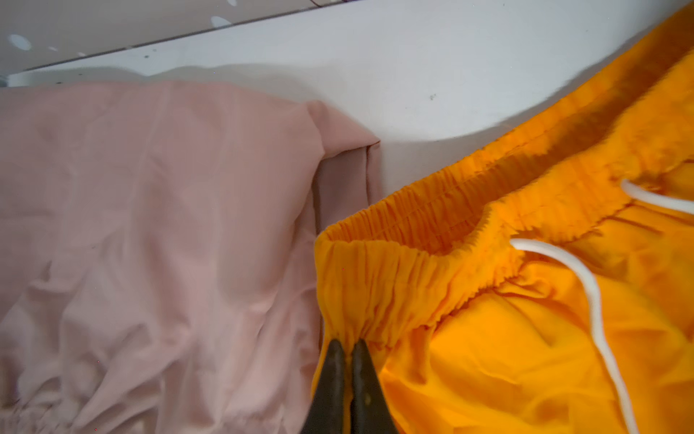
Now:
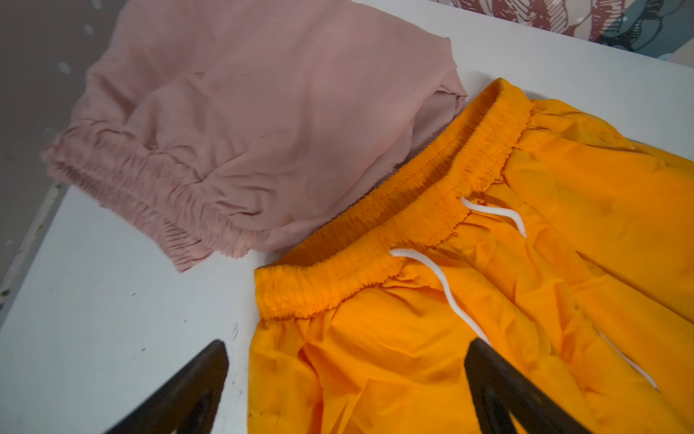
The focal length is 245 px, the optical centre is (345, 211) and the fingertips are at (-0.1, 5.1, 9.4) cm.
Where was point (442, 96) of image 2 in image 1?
[345, 157]
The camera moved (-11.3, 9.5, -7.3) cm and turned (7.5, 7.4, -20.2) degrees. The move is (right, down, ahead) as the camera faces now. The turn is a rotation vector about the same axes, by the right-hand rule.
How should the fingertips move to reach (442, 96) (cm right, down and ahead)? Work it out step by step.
Same point in image 1: (345, 157)
Lens distortion: small
Corrected for the turn = (345, 157) rotated by (-7.5, -7.4, 20.2) degrees = (327, 187)
Parallax in x = 327 - 442 = -115 px
Pixels from centre = 327 - 345 = -18 px
Depth = (focal length * move right - pixels from centre * move ahead) / parallax = (245 * (-11.3) - (-18) * (-7.3)) / (-115) = (-2768.5 - 131.4) / (-115) = -2899.9 / (-115) = 25.2 cm
Right of the camera ≈ 10.0 cm
Down from the camera ≈ -11.1 cm
From the fingertips = (right, down, depth) - fingertips = (10.0, -11.1, 25.2) - (-0.1, 5.1, 9.4) = (10.1, -16.2, 15.8) cm
Between the fingers? no
